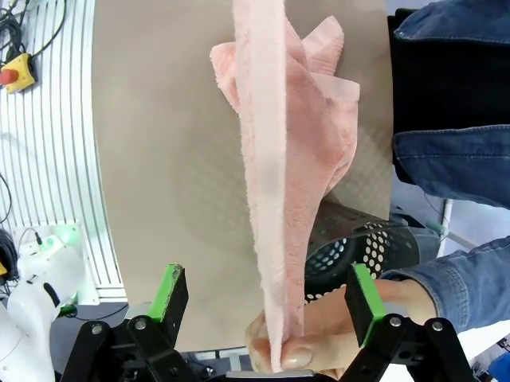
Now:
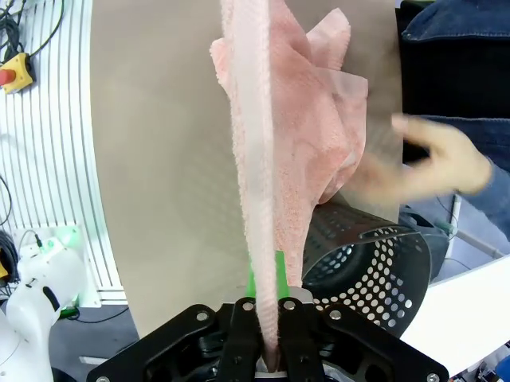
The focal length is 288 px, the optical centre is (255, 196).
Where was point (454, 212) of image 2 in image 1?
[445, 214]
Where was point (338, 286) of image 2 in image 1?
[330, 282]
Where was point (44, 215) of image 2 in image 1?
[44, 213]
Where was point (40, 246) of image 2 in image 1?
[40, 244]
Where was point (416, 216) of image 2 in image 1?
[407, 217]
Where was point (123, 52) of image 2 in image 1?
[126, 56]
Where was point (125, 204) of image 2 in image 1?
[126, 202]
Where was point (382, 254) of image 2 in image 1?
[373, 251]
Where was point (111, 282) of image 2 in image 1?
[109, 279]
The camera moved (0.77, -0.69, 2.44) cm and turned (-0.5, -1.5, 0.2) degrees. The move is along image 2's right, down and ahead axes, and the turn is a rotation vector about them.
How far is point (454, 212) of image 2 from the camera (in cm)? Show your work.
Match in image 1: (445, 214)
Lens distortion: too large to triangulate
Depth by eye ≈ 169.1 cm
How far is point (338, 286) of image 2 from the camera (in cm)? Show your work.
Match in image 1: (330, 282)
Lens distortion: too large to triangulate
Depth by eye ≈ 57.8 cm
